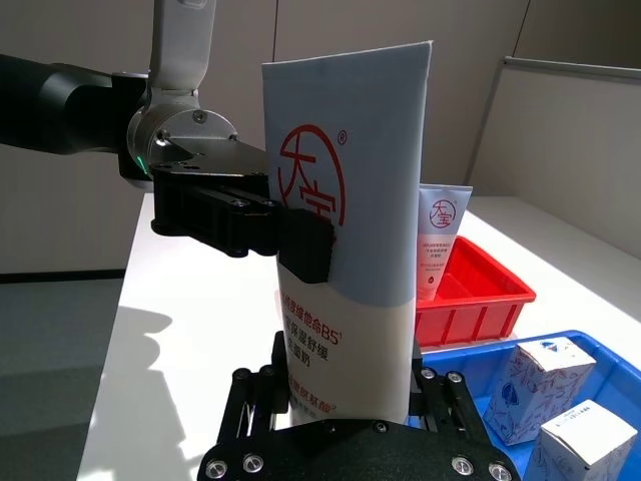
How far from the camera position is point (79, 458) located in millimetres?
980

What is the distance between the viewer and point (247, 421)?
13.6cm

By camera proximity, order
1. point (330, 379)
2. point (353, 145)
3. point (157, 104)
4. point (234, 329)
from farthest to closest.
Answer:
1. point (234, 329)
2. point (157, 104)
3. point (330, 379)
4. point (353, 145)

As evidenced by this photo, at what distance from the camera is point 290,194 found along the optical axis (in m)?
0.131

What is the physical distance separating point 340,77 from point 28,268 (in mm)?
1884

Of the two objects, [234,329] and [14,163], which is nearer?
[234,329]

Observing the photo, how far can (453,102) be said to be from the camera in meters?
1.654

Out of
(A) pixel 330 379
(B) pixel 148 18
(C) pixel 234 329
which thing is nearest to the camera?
(A) pixel 330 379

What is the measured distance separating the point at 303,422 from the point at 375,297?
64mm

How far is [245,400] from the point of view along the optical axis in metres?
0.139

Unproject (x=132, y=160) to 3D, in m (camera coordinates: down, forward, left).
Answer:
(-0.064, 0.313, 0.149)

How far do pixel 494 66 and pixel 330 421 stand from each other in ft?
6.095

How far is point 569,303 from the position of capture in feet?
2.115

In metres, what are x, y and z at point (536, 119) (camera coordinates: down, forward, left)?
(-0.334, 1.074, -0.596)

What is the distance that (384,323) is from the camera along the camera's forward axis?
4.45 inches

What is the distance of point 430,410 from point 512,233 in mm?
854

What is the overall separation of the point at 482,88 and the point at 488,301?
147.0 centimetres

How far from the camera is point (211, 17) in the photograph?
0.233 metres

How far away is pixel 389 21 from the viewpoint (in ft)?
4.681

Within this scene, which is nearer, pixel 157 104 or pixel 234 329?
pixel 157 104

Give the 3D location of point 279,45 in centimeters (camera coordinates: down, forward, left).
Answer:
(-68.1, 136.5, 13.6)

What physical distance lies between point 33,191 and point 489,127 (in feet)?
5.281
